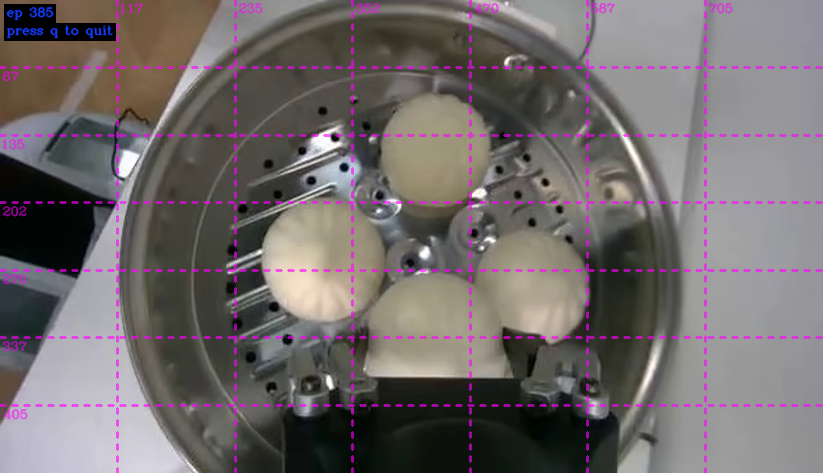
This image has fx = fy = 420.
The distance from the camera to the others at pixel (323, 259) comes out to 241 millimetres.
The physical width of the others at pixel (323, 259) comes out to 72 millimetres.
